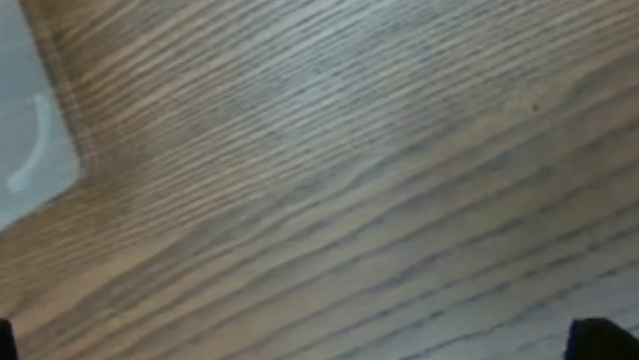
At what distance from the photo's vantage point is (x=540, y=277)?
271mm

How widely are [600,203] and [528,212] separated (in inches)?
0.93

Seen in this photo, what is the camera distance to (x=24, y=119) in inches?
11.53

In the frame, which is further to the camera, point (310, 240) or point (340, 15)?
point (310, 240)

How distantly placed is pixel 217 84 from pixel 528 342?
14.4 cm

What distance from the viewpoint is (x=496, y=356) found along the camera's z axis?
280 mm

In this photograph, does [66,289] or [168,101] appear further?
[66,289]

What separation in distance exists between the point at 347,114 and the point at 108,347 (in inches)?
5.41

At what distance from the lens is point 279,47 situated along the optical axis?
271mm

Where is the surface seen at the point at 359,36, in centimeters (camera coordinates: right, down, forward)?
(1.4, -5.1, 26.4)

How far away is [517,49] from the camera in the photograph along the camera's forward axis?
25.5cm

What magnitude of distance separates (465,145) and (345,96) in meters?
0.045

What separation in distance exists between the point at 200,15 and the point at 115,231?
0.304 feet

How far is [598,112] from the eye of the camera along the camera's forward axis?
0.838ft

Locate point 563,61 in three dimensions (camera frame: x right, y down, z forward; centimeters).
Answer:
(8.1, -4.0, 25.4)

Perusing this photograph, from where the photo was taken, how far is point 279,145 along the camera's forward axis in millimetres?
279

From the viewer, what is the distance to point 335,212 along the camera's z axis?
0.919ft

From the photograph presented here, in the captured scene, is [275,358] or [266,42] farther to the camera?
[275,358]

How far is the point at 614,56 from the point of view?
0.822 ft

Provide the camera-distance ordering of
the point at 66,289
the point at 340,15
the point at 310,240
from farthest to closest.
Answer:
the point at 66,289 > the point at 310,240 > the point at 340,15

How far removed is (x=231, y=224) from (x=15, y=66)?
106mm

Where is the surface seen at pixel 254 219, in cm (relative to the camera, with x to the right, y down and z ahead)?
(-2.5, 1.4, 28.7)

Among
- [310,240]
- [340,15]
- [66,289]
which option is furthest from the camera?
[66,289]
